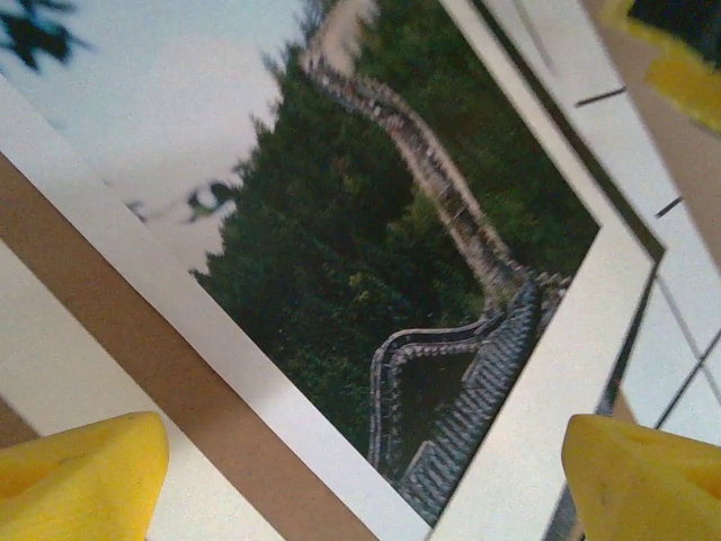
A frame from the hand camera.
After a 2 inches push forward along its pointing axis, is the end effector still shy of the white strip near (x=61, y=380)? (Y/N)
N

To grab the white strip near (x=61, y=380), do I steer left or right?
Left

Which way, up or down in its own camera frame, should the end effector shift to point directly at the pale sky?
Up

gripper pushed 8 inches where it points... still short of the pale sky? (Y/N)
N

Am I to the right of the pale sky, meaning I should slide left? (Y/N)
Y

